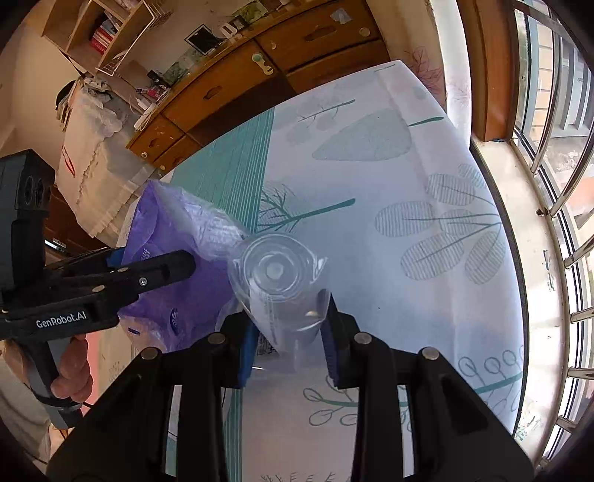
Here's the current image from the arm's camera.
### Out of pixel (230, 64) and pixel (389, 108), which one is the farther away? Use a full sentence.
Ranking pixel (230, 64) and pixel (389, 108) by depth, the farther comes out as pixel (230, 64).

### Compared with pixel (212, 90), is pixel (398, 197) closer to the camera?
yes

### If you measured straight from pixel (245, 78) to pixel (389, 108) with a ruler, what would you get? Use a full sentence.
In the real scene, pixel (245, 78) and pixel (389, 108) are separated by 25.4 inches, point to point.

